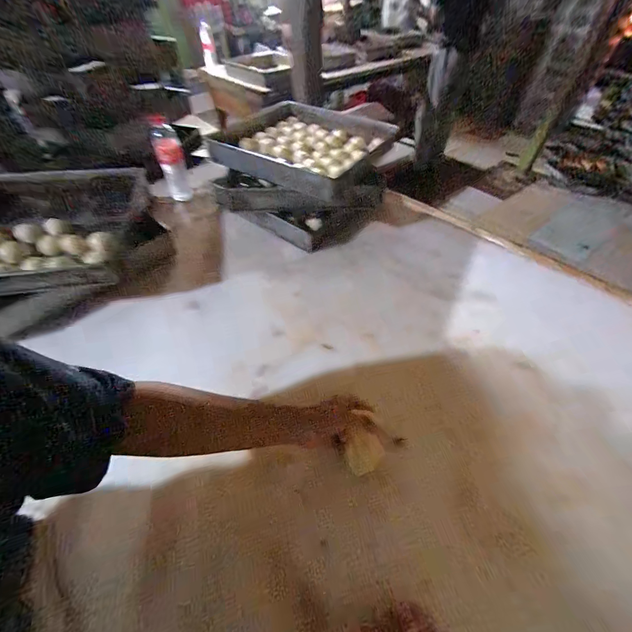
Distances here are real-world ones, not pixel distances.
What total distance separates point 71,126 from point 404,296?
120.0 centimetres

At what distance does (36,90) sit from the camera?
0.861m

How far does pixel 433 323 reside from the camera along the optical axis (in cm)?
66.7

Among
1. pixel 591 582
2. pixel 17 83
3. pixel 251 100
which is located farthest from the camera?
pixel 251 100

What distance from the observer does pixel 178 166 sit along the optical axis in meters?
0.898

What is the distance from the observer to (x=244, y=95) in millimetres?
1983

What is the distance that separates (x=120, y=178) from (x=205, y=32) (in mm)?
1727

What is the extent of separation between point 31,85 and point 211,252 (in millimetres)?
719

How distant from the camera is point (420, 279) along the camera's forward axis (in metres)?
0.735

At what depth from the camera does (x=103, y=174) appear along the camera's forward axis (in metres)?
0.799

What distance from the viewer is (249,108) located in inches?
83.53

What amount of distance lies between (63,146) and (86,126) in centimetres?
12.9

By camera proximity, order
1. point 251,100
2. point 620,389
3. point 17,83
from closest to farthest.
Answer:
point 620,389
point 17,83
point 251,100

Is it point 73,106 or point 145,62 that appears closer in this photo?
point 73,106

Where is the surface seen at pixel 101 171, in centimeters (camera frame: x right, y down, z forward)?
(-60.2, -40.4, 80.0)

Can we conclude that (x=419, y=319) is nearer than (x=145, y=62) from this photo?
Yes

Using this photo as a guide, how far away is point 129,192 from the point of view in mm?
821

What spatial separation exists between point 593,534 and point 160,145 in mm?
1246

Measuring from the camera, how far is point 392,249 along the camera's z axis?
2.559 ft

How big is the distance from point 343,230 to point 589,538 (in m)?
0.802

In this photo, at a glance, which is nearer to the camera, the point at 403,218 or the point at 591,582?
the point at 591,582

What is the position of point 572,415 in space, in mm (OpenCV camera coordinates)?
(439, 170, 488)

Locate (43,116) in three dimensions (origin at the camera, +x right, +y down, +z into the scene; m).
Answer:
(-0.873, -0.640, 0.914)
